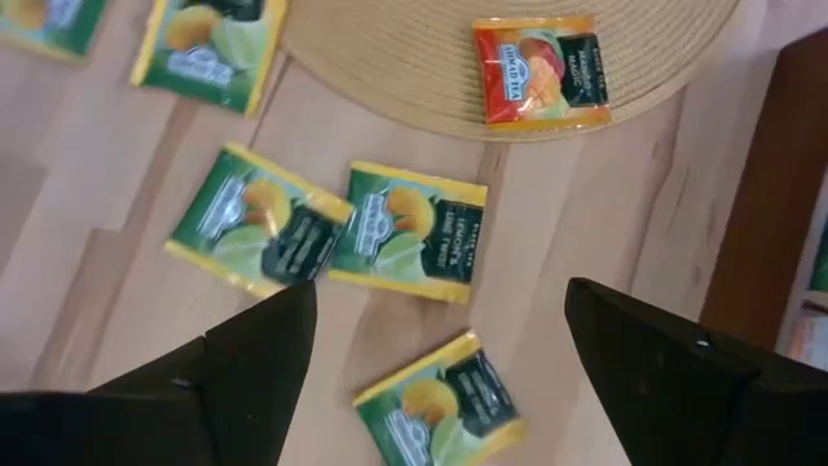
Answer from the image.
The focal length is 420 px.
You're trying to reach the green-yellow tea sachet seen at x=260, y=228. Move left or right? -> Left
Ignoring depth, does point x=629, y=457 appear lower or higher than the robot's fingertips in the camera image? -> Lower
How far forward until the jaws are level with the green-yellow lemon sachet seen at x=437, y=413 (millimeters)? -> About 82 mm
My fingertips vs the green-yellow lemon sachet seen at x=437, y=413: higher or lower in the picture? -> Higher
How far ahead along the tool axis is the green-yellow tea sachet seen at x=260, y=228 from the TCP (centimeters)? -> About 11.2 cm
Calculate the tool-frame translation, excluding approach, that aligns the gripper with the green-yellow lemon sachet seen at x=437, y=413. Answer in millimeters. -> 3 mm right / 115 mm down
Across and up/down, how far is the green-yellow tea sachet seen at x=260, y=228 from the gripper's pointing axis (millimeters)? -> 90 mm left / 20 mm down
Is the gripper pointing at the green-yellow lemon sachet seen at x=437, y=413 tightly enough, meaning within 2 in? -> No
